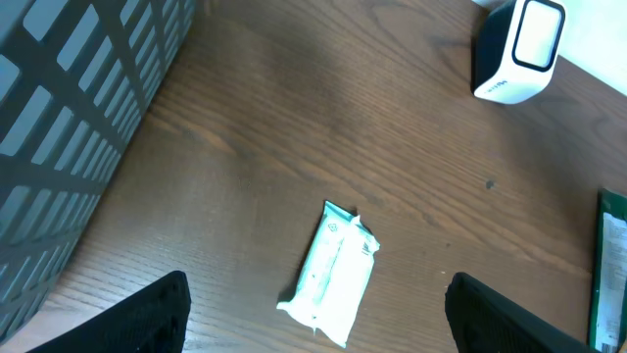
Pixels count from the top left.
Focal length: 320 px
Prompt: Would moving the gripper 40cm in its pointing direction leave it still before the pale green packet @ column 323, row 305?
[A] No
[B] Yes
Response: [A] No

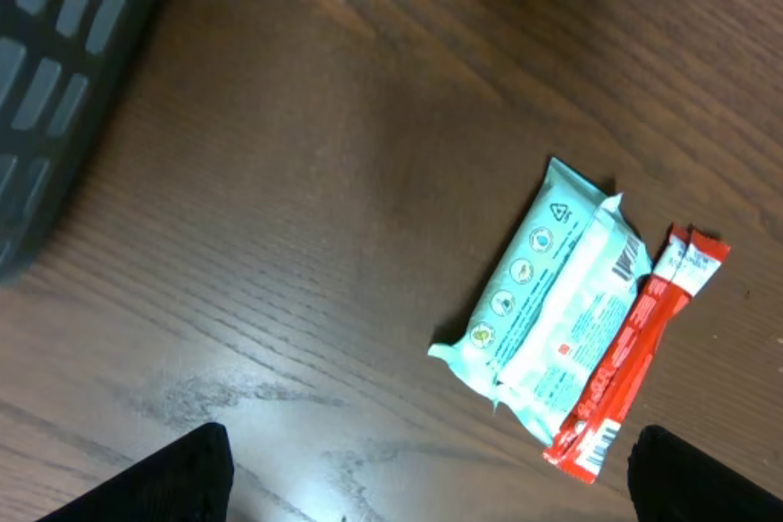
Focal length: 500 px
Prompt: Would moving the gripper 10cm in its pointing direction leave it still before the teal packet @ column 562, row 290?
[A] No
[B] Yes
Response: [B] Yes

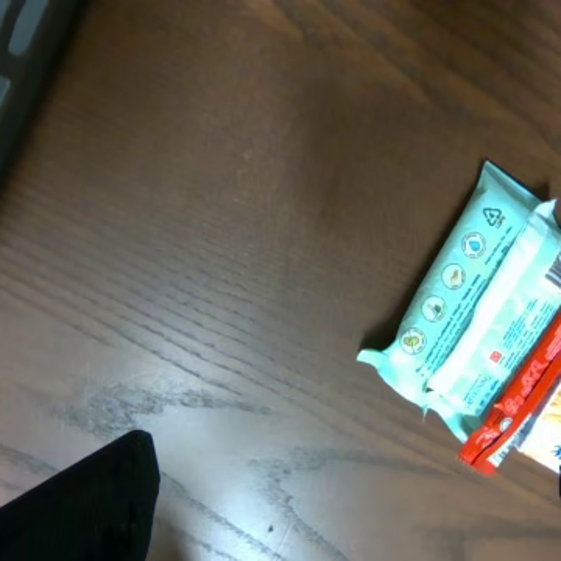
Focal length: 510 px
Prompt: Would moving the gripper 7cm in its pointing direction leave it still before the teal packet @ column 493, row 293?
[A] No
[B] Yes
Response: [B] Yes

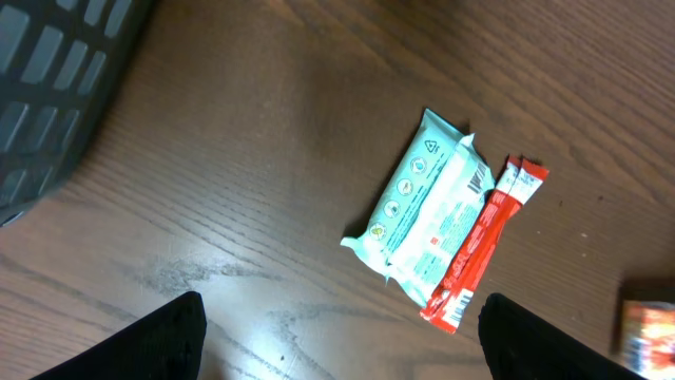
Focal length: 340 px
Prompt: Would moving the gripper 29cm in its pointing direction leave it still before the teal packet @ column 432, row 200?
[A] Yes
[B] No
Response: [B] No

